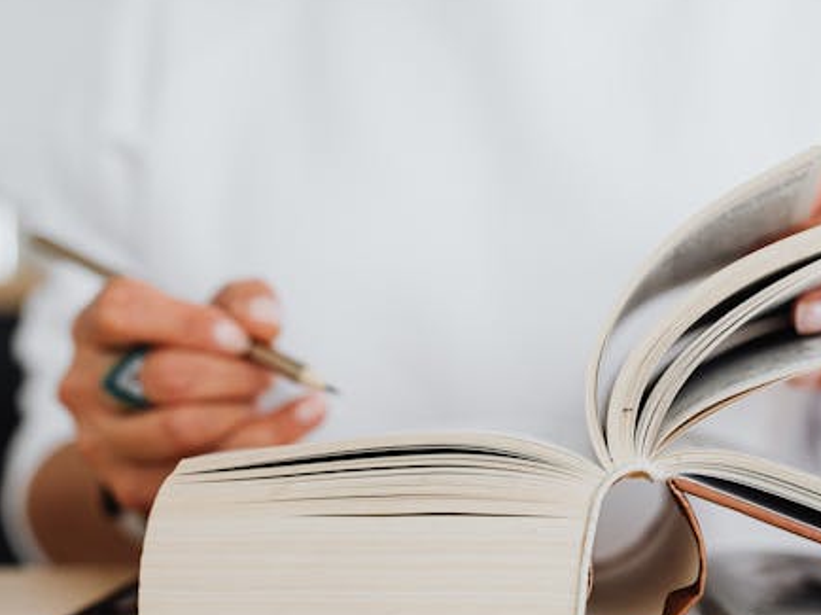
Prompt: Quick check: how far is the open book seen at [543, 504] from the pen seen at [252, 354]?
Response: The distance is about 7.0 inches.

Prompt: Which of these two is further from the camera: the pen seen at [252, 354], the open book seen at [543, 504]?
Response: It's the pen.

